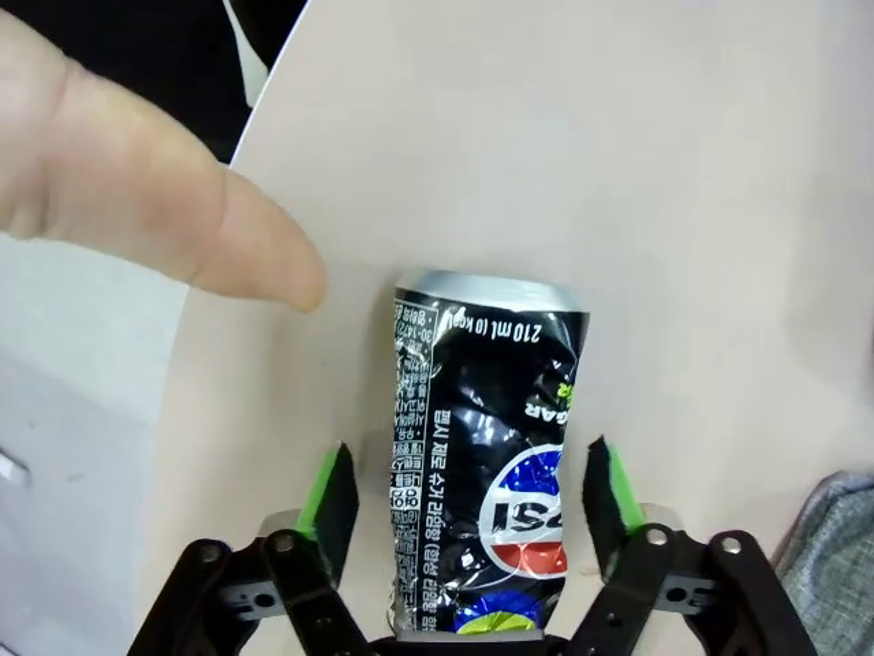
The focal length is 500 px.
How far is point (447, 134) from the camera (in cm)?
14.5
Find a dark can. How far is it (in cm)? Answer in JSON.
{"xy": [486, 347], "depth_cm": 10.7}
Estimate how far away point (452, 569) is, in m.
0.118
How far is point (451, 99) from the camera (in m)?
0.144
